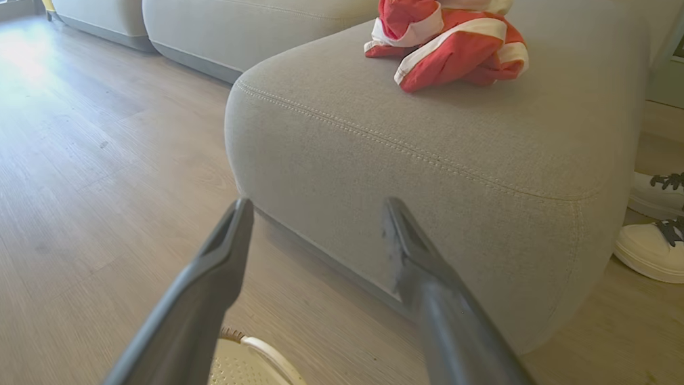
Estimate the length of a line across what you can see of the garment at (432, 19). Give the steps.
Real span ≈ 18.4 cm
Edge pixels: (373, 29), (510, 6)
Apparent span = √((510 − 373)² + (29 − 6)²) = 139 px
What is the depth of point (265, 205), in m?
0.597
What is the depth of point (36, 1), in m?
2.473
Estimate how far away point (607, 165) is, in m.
0.337
